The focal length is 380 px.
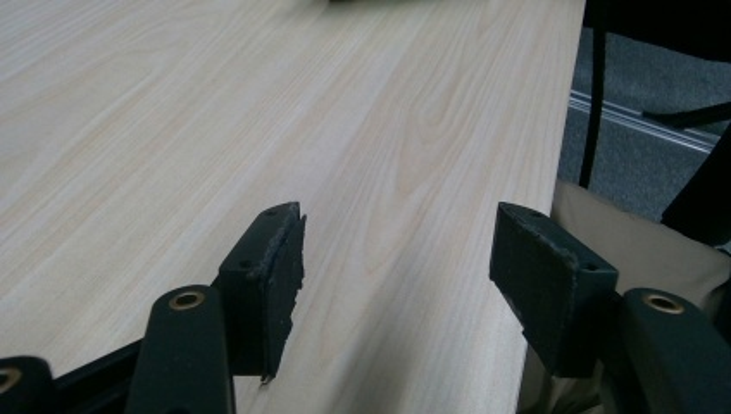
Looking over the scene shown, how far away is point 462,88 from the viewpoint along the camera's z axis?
226 millimetres

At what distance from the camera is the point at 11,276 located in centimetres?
14.4

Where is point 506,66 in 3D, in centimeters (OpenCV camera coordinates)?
(9.1, -9.1, 24.2)

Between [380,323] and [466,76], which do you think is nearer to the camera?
[380,323]

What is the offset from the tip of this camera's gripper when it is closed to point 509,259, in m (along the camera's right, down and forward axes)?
(0.026, 0.005, -0.022)

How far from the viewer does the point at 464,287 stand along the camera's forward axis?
0.157 meters

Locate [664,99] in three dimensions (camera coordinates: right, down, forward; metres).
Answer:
(1.000, -0.362, 1.241)

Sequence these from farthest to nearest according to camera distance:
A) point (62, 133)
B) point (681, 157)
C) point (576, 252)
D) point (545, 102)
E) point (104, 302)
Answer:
point (681, 157), point (545, 102), point (62, 133), point (104, 302), point (576, 252)

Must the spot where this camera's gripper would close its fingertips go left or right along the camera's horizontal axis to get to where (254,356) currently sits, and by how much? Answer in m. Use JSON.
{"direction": "left", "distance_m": 0.032}

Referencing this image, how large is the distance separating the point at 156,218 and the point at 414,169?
0.122 m

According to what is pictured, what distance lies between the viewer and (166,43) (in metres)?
0.228

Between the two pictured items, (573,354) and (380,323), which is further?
(380,323)

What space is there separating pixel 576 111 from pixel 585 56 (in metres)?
0.322

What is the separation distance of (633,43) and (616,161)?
0.653 meters

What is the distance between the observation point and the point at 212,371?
0.052 m

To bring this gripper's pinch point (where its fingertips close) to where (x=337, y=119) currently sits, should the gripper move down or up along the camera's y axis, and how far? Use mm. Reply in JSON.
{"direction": "up", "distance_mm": 55}

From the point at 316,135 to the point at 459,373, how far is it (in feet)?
0.427

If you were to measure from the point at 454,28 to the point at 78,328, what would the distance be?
0.882 feet

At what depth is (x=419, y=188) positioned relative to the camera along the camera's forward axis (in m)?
0.183

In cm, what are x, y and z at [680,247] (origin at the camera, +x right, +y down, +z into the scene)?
(22.4, 2.9, 26.4)

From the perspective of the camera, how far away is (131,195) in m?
0.168

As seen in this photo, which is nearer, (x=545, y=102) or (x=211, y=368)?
(x=211, y=368)

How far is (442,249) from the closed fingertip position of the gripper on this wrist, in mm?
58

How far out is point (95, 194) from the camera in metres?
0.167

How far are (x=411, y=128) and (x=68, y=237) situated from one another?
0.167m

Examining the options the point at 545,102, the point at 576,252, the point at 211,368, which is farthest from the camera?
the point at 545,102

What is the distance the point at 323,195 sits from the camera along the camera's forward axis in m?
0.176
